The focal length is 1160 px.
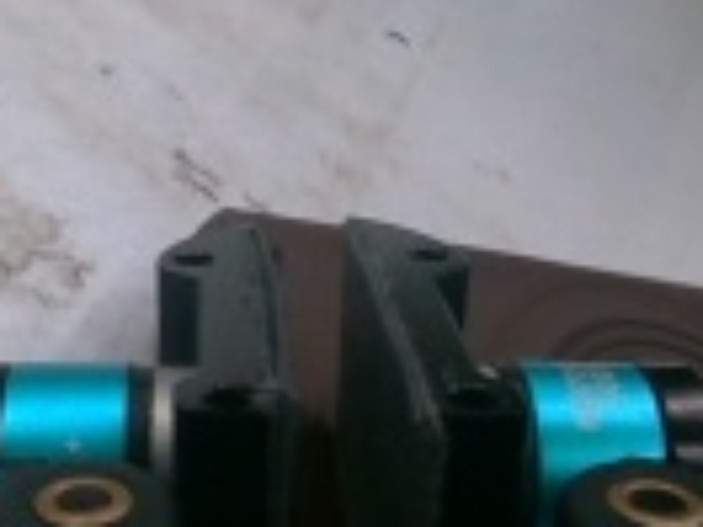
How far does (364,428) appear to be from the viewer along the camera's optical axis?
0.100 metres

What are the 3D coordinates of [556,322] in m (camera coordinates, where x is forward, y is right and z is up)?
(0.171, 0.029, -0.009)

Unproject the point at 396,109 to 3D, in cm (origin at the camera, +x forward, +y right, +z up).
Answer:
(19.9, 0.7, 2.6)

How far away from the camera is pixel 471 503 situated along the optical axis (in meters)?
0.082

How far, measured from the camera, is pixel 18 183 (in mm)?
146

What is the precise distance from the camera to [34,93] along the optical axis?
157 millimetres

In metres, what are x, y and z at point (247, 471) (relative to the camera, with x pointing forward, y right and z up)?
(0.081, -0.008, -0.015)

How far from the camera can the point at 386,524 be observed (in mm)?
92

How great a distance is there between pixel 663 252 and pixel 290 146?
0.075 m

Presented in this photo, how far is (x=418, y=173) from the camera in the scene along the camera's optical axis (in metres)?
0.191

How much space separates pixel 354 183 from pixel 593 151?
0.062 m

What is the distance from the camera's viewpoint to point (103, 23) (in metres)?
0.173

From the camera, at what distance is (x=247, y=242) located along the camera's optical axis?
4.59 inches

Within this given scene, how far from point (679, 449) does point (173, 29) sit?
119mm

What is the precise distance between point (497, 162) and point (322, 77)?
34 mm

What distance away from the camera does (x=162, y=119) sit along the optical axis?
6.58 inches
